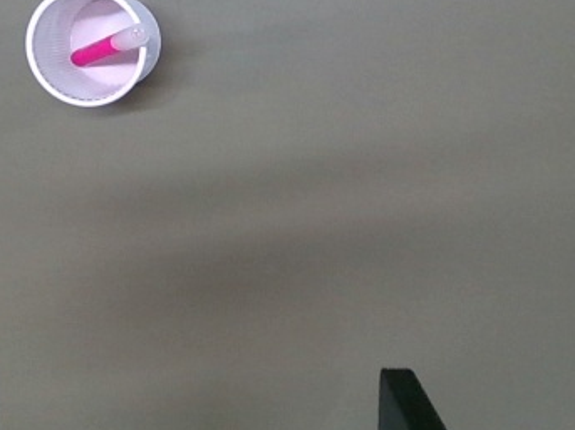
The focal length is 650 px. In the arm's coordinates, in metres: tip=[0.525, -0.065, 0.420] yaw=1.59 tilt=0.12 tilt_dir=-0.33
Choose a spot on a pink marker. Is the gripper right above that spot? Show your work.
Pink marker: at (93, 47)
Going straight down, the gripper lands at: (240, 109)
Offset right in the image ≈ -0.120 m
Offset up in the image ≈ 0.059 m
Image right, in the arm's axes = (cos(yaw), sin(yaw)) = (cos(1.59), sin(1.59)) = (-0.019, 1.000)
Image up, in the arm's axes = (-sin(yaw), cos(yaw)) = (-1.000, -0.019)
Move = offset right * image right + offset up * image up = -0.120 * (-0.019, 1.000) + 0.059 * (-1.000, -0.019) = (-0.057, -0.121) m
Goal = tip + move = (0.525, -0.065) + (-0.057, -0.121) = (0.468, -0.186) m
Distance to move = sqrt((-0.057)^2 + (-0.121)^2) = 0.134 m
Lined up (within 0.02 m)? 0.134 >= 0.02, so no
